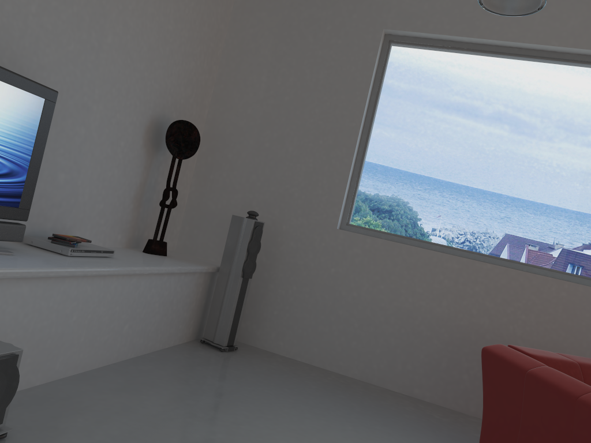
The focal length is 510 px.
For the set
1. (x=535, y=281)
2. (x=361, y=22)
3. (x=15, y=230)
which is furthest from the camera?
(x=361, y=22)

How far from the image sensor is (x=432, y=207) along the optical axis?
437cm

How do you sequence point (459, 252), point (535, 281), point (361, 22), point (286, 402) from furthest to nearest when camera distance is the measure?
point (361, 22), point (459, 252), point (535, 281), point (286, 402)

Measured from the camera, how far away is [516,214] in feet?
13.7

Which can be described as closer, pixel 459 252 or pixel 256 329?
pixel 459 252

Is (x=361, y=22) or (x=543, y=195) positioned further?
(x=361, y=22)

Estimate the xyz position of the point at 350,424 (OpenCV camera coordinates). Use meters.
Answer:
(0.35, 1.28, 3.22)

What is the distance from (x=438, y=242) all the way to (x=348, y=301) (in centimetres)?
91

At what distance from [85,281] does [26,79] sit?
3.69ft

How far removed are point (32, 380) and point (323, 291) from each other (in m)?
2.42

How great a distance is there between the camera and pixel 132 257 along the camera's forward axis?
3.68 meters

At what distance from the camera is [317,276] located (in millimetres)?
4482

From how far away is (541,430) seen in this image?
2579 millimetres

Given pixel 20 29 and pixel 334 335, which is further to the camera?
pixel 334 335

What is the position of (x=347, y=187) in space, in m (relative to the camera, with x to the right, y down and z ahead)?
(0.46, -0.30, 4.51)

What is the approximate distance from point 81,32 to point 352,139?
2.29 m

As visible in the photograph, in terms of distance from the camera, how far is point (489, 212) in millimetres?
4232

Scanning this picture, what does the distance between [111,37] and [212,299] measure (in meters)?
2.16

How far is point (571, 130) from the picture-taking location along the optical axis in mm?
4099

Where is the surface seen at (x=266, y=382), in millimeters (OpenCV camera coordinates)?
(-208, 1152, 3655)

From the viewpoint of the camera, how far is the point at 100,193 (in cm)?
374

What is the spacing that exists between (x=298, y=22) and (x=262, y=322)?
9.08 ft

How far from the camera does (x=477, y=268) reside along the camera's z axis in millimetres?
4104
